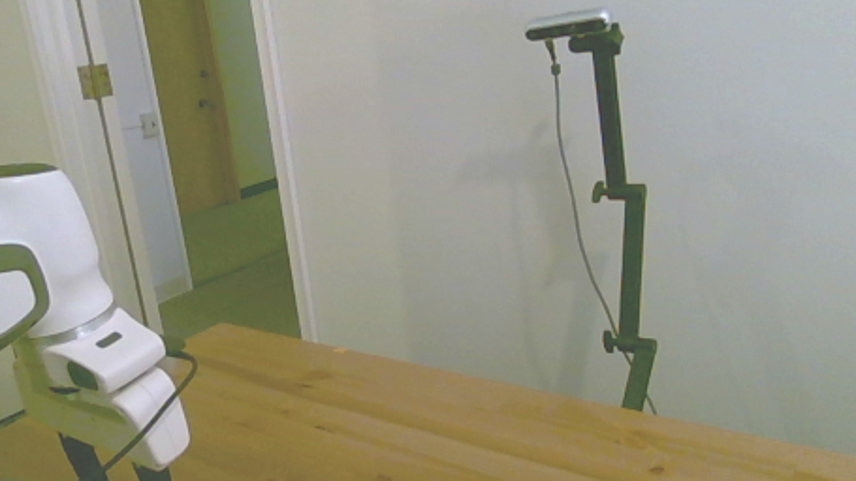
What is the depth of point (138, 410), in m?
0.580
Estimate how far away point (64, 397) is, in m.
0.657
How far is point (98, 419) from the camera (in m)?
0.629
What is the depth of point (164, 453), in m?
0.595
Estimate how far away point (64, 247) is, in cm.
57.8
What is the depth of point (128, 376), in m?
0.579
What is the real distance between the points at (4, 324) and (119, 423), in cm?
13.4
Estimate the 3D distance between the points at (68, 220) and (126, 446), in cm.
19.3
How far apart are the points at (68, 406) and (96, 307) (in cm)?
11.2
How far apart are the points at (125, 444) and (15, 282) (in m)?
0.171
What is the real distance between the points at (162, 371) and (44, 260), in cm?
12.9
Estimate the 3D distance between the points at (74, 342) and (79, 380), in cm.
3.1
